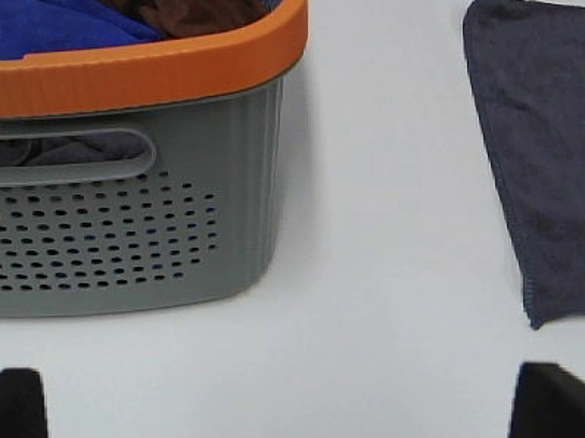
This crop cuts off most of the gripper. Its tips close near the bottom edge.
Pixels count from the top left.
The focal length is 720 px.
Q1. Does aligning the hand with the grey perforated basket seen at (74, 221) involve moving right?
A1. No

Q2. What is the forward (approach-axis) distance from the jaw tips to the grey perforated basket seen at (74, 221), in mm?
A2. About 235mm

